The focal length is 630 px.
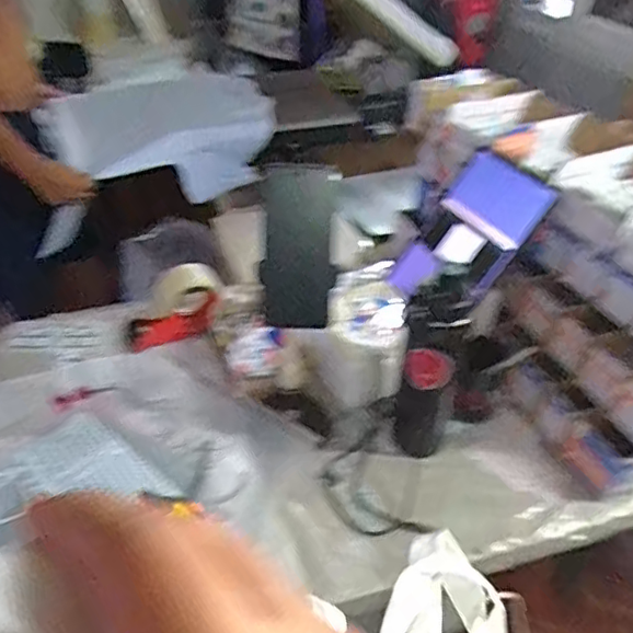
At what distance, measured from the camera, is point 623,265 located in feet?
2.610

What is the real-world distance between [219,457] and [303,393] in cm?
14.8

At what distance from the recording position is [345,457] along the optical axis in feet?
2.797

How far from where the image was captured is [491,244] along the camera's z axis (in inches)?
34.68

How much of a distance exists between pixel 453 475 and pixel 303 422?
0.706 feet

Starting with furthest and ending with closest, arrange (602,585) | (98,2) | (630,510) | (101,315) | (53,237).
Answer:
(98,2) > (53,237) > (602,585) > (101,315) > (630,510)

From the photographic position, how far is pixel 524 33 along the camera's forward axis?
1752 millimetres

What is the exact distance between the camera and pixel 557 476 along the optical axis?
2.707 ft

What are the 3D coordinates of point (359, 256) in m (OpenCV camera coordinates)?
(0.087, -0.120, 1.278)

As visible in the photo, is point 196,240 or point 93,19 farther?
point 93,19

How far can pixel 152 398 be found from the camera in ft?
3.083

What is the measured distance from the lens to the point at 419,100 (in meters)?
1.060

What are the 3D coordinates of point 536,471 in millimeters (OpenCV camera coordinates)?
(289, 204, 836)

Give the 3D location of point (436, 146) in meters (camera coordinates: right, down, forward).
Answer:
(0.197, -0.280, 1.043)

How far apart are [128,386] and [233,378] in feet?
0.542

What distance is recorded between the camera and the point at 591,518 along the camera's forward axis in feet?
2.594

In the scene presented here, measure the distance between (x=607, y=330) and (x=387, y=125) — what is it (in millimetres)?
1149

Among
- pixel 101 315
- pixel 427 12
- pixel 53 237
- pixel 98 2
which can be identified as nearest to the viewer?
pixel 101 315

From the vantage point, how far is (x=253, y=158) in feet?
5.502

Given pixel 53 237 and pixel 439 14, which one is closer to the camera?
pixel 53 237

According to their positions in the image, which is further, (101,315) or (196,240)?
(196,240)

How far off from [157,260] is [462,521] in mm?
987

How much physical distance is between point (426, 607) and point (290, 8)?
2.393 m
